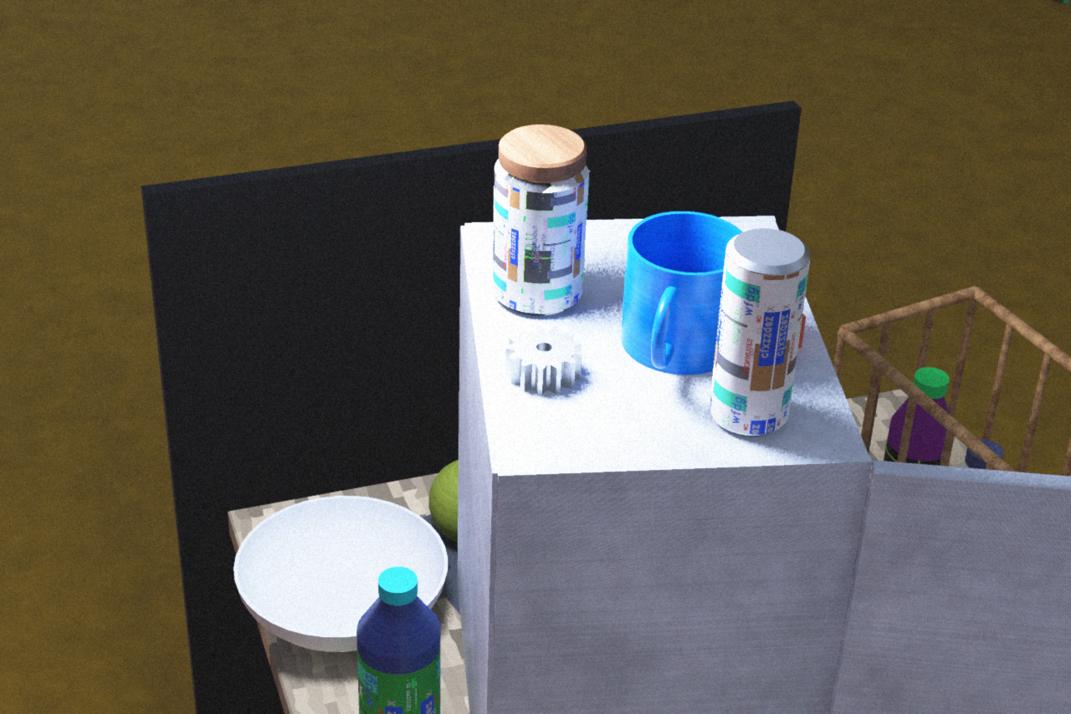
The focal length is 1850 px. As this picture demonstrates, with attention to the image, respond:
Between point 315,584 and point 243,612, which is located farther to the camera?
point 243,612

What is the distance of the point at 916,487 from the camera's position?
1.201 metres

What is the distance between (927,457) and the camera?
164.1 cm

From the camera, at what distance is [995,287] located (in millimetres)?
3755

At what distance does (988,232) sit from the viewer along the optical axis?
12.901 ft

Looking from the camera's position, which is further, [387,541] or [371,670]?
[387,541]

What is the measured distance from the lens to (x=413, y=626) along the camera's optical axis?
1.404 m

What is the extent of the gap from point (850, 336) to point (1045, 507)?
0.427 meters

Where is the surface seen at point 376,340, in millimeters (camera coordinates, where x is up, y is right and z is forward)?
(19, -181, 2113)

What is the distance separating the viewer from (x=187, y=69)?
14.580 ft

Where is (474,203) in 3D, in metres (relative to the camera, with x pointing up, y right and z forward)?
(0.171, -0.067, 2.051)

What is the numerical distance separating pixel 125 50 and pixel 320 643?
10.709ft

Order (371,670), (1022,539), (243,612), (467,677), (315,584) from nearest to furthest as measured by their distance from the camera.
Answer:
1. (1022,539)
2. (371,670)
3. (467,677)
4. (315,584)
5. (243,612)

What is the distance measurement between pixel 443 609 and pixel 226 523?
2.100 ft

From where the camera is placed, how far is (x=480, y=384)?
4.154ft

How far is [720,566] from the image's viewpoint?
4.084ft

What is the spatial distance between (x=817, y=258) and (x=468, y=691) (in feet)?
8.009
